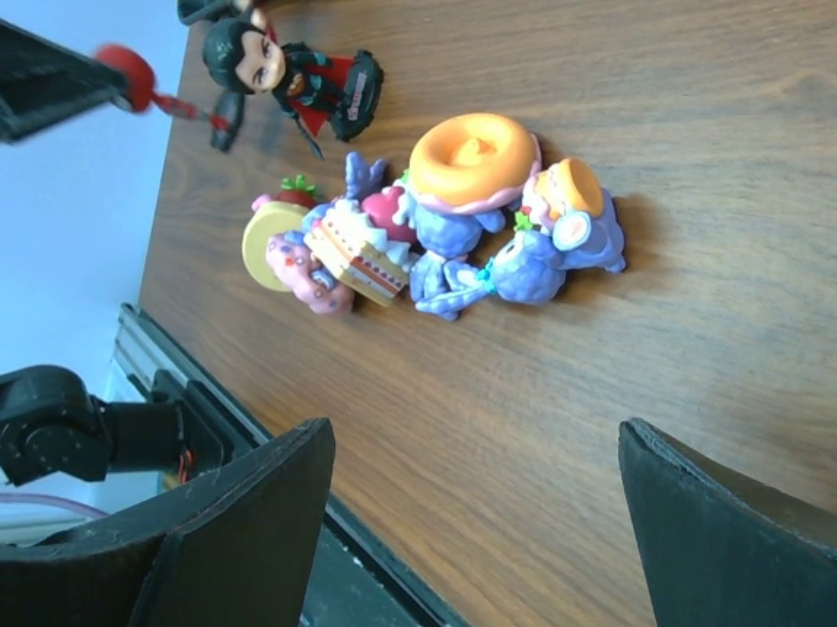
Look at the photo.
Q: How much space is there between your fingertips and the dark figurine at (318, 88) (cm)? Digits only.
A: 30.1
